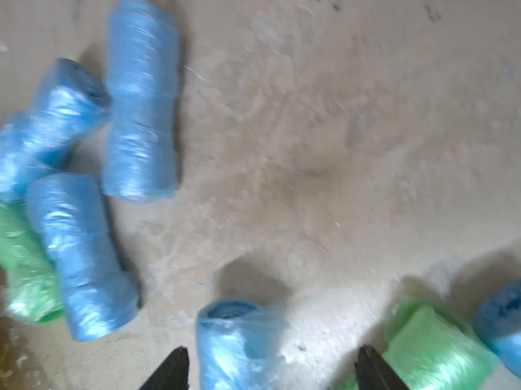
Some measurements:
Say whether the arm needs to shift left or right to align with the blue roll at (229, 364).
Left, as far as I can tell.

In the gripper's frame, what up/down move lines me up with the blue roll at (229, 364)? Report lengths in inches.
Shift 1.7 in down.

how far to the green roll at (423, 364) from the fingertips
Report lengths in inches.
Approximately 3.0 in.

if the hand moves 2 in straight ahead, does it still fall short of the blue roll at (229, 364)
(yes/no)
no

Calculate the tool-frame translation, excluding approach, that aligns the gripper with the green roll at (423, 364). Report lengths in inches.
Move 2.8 in right and 1.0 in down.

